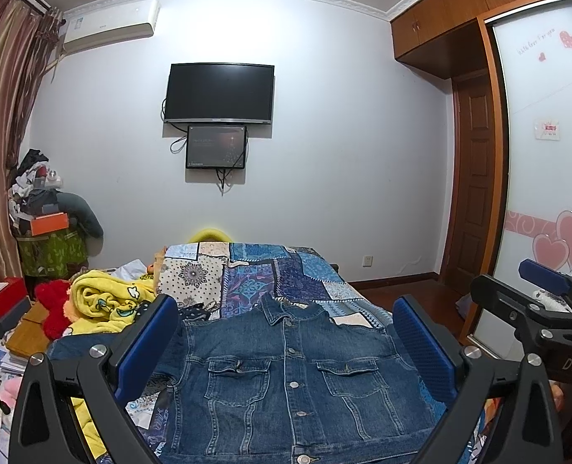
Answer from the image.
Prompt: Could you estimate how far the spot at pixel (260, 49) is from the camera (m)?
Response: 1.520

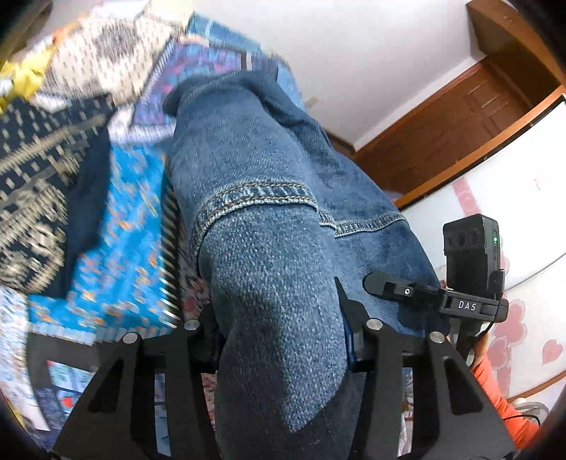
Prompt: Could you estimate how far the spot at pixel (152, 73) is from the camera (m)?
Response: 0.293

